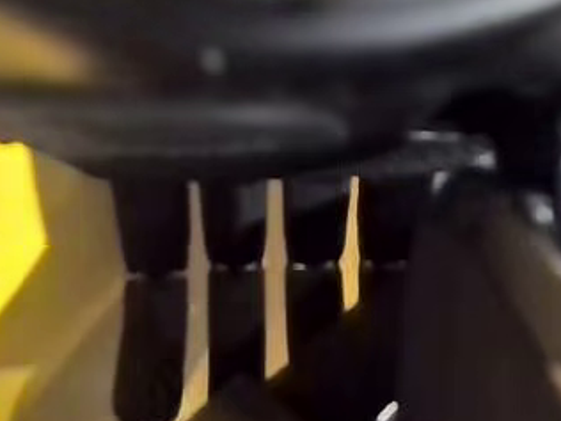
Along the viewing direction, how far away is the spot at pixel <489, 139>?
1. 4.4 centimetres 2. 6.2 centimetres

2.

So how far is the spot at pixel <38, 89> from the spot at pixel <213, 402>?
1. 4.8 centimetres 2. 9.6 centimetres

1.

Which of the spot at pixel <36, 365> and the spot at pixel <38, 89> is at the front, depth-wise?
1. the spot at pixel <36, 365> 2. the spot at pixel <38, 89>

2.

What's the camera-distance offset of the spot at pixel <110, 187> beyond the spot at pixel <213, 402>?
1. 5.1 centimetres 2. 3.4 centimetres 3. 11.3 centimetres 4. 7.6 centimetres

2.

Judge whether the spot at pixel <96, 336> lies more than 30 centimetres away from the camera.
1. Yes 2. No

2.

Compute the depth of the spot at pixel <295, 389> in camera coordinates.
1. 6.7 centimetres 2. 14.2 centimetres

1.

